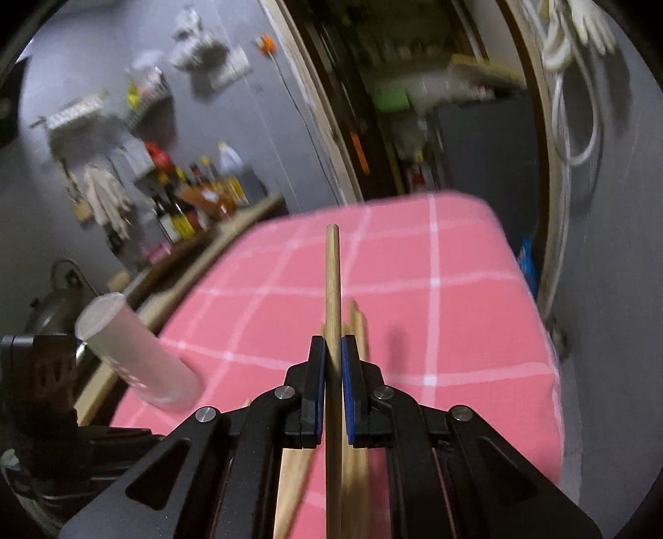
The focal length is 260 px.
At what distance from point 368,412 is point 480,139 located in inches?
44.66

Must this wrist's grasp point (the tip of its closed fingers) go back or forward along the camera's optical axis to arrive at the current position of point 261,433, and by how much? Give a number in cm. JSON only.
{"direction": "back", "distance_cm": 6.9}

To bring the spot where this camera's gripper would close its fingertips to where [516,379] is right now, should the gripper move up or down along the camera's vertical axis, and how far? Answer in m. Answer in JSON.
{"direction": "down", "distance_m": 0.037}

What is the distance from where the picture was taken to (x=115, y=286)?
2.229 ft

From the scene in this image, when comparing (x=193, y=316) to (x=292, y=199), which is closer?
(x=193, y=316)

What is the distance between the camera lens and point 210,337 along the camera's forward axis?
30.3 cm

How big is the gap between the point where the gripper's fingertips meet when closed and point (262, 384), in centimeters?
12.7

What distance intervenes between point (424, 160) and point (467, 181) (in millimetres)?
732

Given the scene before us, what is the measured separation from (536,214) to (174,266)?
56.38 inches

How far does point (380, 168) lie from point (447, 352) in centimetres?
143.3

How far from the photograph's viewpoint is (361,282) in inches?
11.24

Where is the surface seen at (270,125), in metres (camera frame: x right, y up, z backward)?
(-0.190, 0.493, -0.708)

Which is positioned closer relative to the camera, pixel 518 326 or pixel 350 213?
pixel 518 326

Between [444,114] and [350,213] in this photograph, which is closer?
[350,213]

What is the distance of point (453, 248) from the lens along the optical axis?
26.6cm

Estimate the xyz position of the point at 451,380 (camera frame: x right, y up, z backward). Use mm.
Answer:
(90, -76, -161)

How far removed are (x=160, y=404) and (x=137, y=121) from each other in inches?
44.17

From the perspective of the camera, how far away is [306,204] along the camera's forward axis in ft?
2.84

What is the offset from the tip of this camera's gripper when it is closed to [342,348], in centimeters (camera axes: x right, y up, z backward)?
(0.5, 0.4, 1.7)

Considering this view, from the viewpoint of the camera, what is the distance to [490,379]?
0.15 metres

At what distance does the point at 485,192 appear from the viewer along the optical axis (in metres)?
0.94

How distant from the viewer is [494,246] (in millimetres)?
247

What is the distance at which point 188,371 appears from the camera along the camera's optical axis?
9.61 inches

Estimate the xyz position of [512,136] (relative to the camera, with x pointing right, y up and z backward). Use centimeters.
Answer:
(77.4, 59.3, -74.1)

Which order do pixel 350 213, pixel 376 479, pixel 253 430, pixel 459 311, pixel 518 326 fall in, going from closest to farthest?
1. pixel 253 430
2. pixel 376 479
3. pixel 518 326
4. pixel 459 311
5. pixel 350 213

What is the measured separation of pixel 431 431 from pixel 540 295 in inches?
44.02

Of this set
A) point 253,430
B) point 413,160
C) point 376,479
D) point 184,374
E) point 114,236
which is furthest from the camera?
point 413,160
